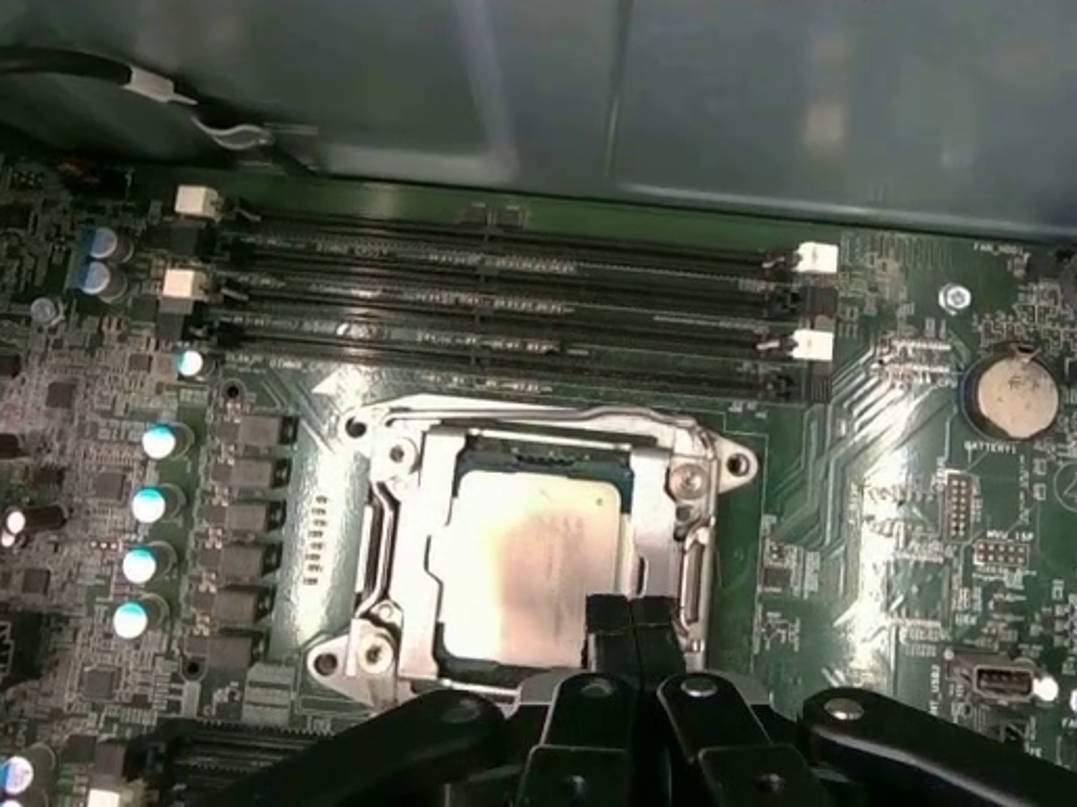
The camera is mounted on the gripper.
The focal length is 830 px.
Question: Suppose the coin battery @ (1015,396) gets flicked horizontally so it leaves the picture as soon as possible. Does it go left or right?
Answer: Right.

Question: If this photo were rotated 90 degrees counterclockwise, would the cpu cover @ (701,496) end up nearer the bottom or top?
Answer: Top.

